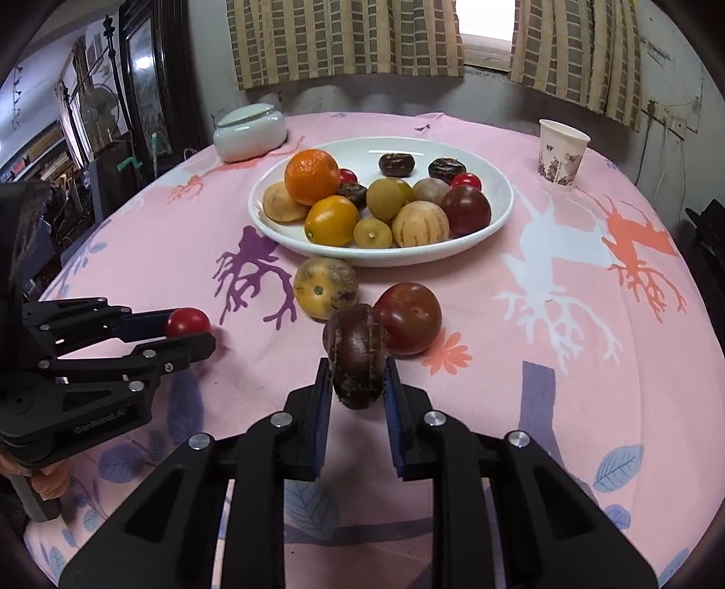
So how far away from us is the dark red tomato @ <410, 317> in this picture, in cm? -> 14.0cm
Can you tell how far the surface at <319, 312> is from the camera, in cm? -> 16.8cm
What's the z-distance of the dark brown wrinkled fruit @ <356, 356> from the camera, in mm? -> 109mm
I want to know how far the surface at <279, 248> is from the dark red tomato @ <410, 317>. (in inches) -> 5.6in
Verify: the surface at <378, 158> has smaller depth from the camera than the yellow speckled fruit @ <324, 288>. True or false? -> False
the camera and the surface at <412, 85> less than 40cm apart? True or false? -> False
